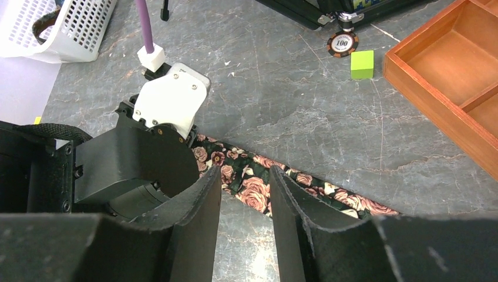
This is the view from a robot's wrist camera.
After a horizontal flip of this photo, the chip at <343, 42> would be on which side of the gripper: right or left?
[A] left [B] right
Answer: A
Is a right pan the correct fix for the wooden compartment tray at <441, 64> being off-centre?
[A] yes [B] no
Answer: A
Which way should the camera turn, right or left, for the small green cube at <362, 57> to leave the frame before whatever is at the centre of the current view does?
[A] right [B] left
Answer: B
